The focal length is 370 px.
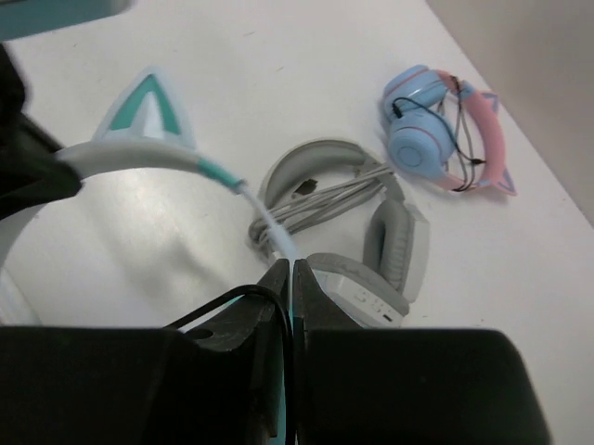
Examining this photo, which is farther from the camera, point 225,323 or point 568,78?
point 568,78

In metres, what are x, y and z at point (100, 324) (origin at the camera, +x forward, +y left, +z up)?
(0.356, 0.202, -0.103)

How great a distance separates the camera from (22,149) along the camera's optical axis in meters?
0.140

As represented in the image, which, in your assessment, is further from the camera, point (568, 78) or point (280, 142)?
point (568, 78)

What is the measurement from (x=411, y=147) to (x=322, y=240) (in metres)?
0.161

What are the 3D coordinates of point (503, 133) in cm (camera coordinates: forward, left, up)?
(58.6, -32.2, 13.9)

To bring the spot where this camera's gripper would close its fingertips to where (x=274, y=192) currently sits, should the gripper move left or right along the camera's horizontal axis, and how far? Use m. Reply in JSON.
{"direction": "left", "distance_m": 0.029}

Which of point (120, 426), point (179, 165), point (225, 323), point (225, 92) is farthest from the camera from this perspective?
point (225, 92)

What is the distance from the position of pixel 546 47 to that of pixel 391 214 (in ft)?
1.180

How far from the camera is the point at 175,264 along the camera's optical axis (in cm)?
39.0

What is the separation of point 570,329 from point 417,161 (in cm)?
34.3

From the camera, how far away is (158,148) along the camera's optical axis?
18.3 cm

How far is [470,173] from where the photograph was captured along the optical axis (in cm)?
53.7

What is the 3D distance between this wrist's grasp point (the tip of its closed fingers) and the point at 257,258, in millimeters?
274

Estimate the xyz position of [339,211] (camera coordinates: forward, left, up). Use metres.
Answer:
(0.460, -0.043, 0.010)

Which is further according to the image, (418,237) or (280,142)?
(280,142)

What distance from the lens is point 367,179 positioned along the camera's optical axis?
0.419 meters

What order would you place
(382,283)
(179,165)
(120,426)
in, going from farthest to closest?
(382,283), (179,165), (120,426)

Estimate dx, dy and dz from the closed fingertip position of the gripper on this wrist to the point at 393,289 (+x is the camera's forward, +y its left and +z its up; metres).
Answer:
(0.214, -0.094, -0.051)

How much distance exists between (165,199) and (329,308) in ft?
1.164

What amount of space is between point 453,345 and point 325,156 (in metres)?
0.418

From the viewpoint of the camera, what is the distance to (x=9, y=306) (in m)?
0.338

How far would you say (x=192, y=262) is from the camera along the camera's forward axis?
1.298 feet

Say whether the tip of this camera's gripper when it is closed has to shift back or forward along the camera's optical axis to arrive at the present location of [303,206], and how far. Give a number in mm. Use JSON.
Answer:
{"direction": "forward", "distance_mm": 244}

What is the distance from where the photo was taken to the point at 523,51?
53.3 cm

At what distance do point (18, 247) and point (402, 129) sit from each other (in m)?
0.438

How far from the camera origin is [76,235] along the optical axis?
0.370 meters
